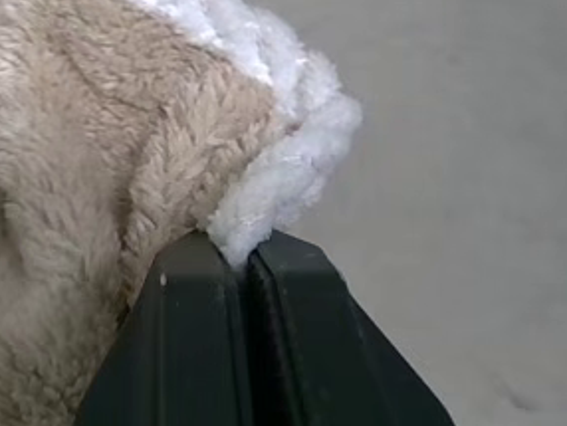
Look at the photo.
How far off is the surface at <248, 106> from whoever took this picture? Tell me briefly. Along the camera's viewing axis, the surface at <248, 106> is 9.7 centimeters out.
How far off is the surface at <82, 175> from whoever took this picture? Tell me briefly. Along the camera's viewing axis, the surface at <82, 175> is 9.5 centimeters out.
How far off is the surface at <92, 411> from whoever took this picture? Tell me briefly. Along the camera's viewing axis, the surface at <92, 411> is 6.8 centimeters out.
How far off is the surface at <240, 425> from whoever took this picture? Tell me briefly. Along the camera's viewing axis, the surface at <240, 425> is 6.4 centimeters out.
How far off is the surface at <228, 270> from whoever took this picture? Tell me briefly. Along the camera's viewing axis, the surface at <228, 270> is 8.1 centimeters out.
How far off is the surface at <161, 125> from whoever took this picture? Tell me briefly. Along the camera's viewing axis, the surface at <161, 125> is 9.7 centimeters out.
